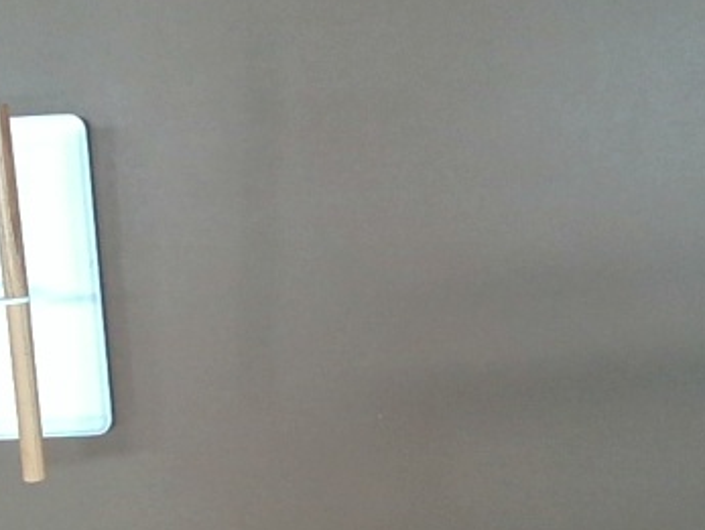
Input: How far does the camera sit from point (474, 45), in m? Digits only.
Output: 0.602
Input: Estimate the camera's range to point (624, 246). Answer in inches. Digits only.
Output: 24.5
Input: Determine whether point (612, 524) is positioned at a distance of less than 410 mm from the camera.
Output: No
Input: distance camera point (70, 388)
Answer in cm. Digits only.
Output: 57.8
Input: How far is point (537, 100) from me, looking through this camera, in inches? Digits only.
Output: 24.0
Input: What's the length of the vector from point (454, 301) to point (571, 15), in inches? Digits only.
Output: 9.0
